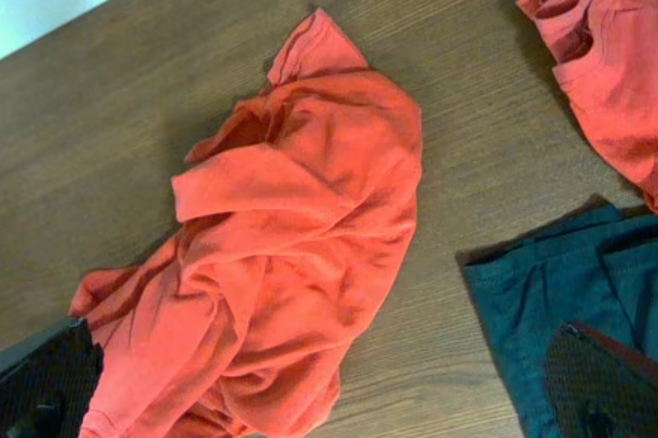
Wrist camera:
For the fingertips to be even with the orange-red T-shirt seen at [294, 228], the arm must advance 21.6 centimeters.
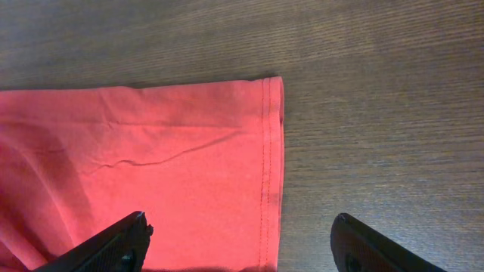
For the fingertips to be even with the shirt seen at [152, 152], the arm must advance 12.4 centimeters.
